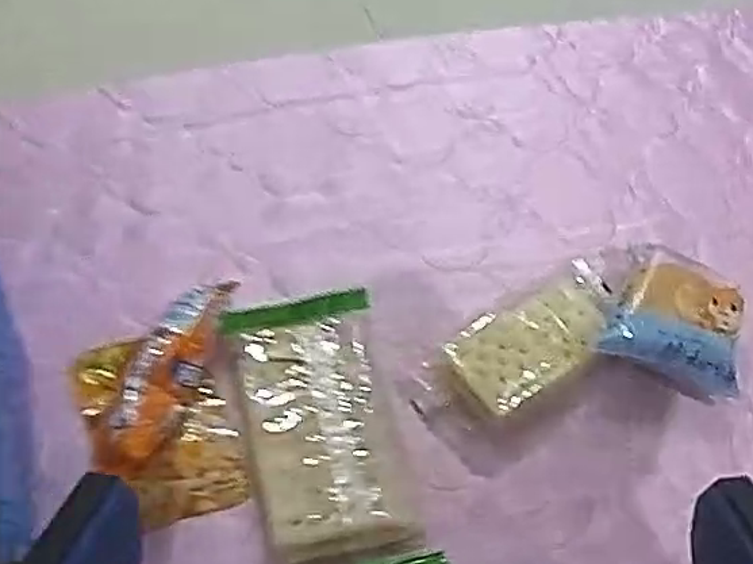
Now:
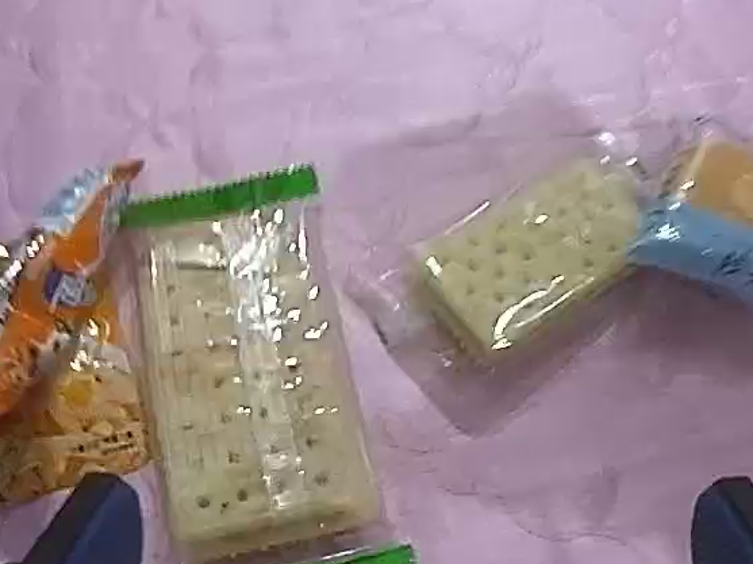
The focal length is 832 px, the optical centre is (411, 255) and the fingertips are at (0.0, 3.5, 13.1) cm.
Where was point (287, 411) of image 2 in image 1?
[352, 458]
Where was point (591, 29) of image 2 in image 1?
[570, 177]
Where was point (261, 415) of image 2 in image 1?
[334, 462]
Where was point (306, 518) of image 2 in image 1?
[368, 533]
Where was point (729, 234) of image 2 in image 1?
[670, 330]
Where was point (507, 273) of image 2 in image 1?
[508, 362]
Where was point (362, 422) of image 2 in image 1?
[406, 467]
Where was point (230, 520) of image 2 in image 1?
[314, 533]
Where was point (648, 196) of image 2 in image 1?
[610, 305]
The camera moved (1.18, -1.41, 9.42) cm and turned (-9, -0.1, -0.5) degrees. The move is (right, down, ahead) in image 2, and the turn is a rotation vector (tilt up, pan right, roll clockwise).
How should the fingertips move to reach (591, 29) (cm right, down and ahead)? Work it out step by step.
Same point in image 1: (570, 177)
Lens distortion: too large to triangulate
Depth ≈ 32.4 cm
Right of the camera ≈ 7.3 cm
Down from the camera ≈ -9.2 cm
Offset = (right, down, depth) - fingertips = (7.3, -9.2, 32.4) - (0.0, 3.5, 13.1) = (7.3, -12.7, 19.3) cm
If I closed now, would that point be between the fingertips? no
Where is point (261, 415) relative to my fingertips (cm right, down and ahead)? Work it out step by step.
Same point in image 1: (334, 462)
Lens distortion: small
With the camera's turn undone = (334, 462) rotated by (9, 0.1, 0.5) degrees = (336, 327)
Shift in y = 327 - 415 = -88 px
Pixels from centre = 327 - 255 = 72 px
Depth = (focal length * move down - pixels from centre * move ahead) / shift = (832 * (-1.41) - 72 * 9.42) / (-88) = (-1173.12 - 678.24) / (-88) = -1851.36 / (-88) = 21.0 cm
Right of the camera = (x - centre x) * depth / focal length = (261 - 411) * 21.0 / 832 = -3.8 cm
Down from the camera = (y - centre y) * depth / focal length = (415 - 255) * 21.0 / 832 = 4.0 cm
Offset = (right, down, depth) - fingertips = (-3.8, 4.0, 21.0) - (0.0, 3.5, 13.1) = (-3.8, 0.5, 7.9) cm
If I closed now, would that point be between the fingertips? no
